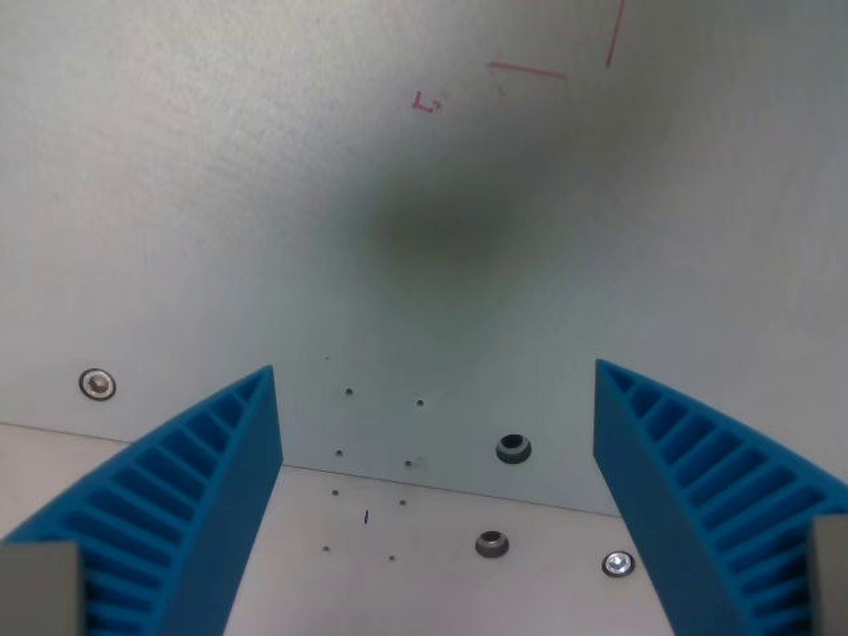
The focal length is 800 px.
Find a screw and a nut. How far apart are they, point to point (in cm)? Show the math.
Screw: pixel (97, 384), depth ≈ 30.8 cm
Nut: pixel (493, 543), depth ≈ 34.2 cm
Difference across the image ≈ 17.0 cm
Depth difference = 34.2 - 30.8 = 3.4 cm
Straight-line distance = √(difference across the image² + depth difference²) = √(17.0² + 3.4²) = 17.3 cm
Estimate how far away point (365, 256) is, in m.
0.288
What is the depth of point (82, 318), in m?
0.297
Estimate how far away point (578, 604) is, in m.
0.356
